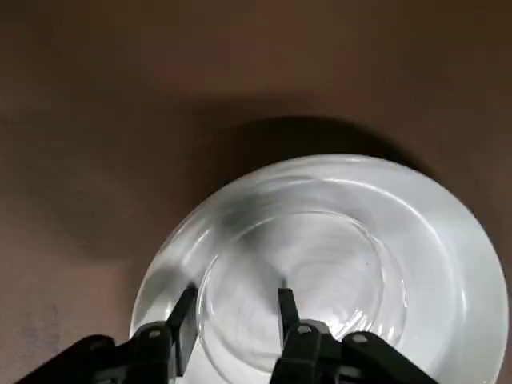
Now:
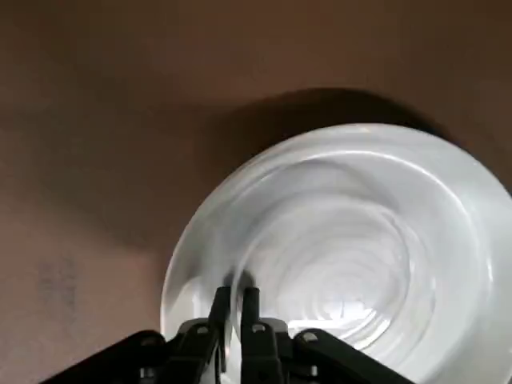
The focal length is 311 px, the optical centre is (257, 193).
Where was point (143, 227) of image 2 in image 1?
[125, 271]
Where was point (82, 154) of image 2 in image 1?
[61, 202]
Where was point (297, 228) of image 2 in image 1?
[279, 266]
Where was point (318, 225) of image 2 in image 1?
[300, 262]
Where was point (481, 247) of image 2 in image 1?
[463, 276]
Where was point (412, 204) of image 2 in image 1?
[393, 237]
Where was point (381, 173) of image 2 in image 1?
[360, 209]
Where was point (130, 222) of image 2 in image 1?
[112, 266]
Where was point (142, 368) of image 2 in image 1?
on the gripper
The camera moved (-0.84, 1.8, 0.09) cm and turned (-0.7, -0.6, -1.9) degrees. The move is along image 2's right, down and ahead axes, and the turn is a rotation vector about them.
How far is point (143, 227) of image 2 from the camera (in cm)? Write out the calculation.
Match in image 1: (125, 271)
Lens distortion: small
Without the rotation = (125, 271) rotated by (0.7, 0.6, 1.9) degrees = (127, 262)
Parallax in y = 262 - 227 = 35 px
Pixels from centre = 262 - 193 = 69 px
Depth = (focal length × move down - pixels from centre × move ahead) / parallax = (311 × 1.8 - 69 × 0.09) / 35 = (559.8 - 6.21) / 35 = 553.59 / 35 = 15.8 cm
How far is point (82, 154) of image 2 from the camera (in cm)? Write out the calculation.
Match in image 1: (61, 202)
Lens distortion: small
Without the rotation = (61, 202) rotated by (0.7, 0.6, 1.9) degrees = (65, 192)
Parallax in y = 192 - 154 = 38 px
Pixels from centre = 192 - 193 = -1 px
Depth = (focal length × move down - pixels from centre × move ahead) / parallax = (311 × 1.8 - (-1) × 0.09) / 38 = (559.8 - (-0.09)) / 38 = 559.89 / 38 = 14.7 cm
